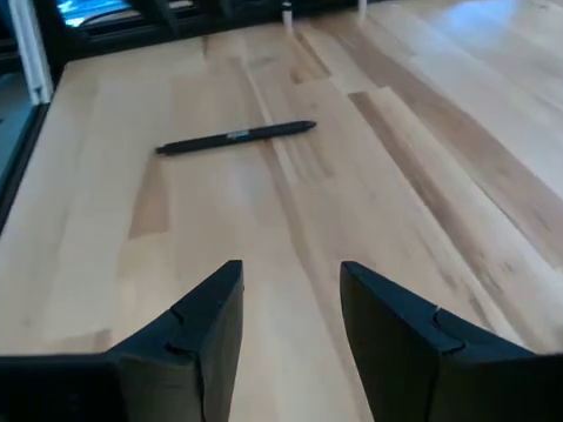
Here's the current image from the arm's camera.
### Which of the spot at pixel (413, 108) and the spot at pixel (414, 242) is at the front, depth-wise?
the spot at pixel (414, 242)

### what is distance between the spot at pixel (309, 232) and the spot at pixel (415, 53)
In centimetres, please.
28.7cm

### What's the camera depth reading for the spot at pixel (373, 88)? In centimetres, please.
39.0cm

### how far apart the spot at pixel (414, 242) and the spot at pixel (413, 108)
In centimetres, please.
16.1cm

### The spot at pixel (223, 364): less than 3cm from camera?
no

